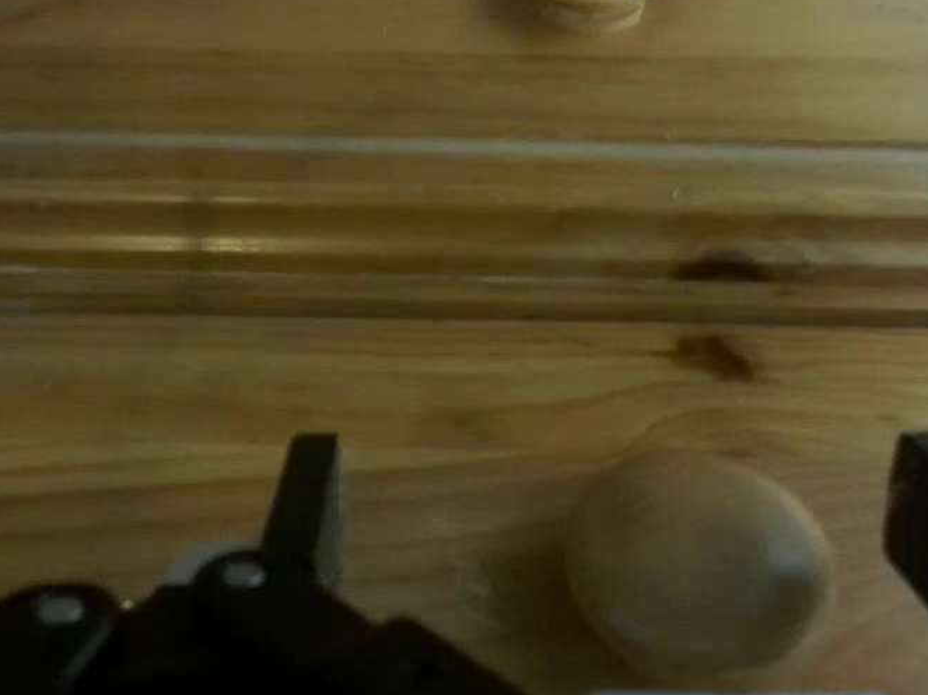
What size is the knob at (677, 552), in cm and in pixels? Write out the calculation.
Real size ≈ 4.6 cm
Edge pixels: (590, 482), (795, 647)
Apparent size = sqrt((795 - 590)^2 + (647 - 482)^2) = 263 px
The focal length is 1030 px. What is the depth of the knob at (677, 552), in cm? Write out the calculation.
Depth = focal length * real size / apparent size = 1030 * 4.6 / 263 = 18.0 cm
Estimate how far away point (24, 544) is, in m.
0.200
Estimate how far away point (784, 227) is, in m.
0.245
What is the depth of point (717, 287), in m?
0.246
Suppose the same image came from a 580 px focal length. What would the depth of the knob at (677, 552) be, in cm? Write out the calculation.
Depth = focal length * real size / apparent size = 580 * 4.6 / 263 = 10.1 cm
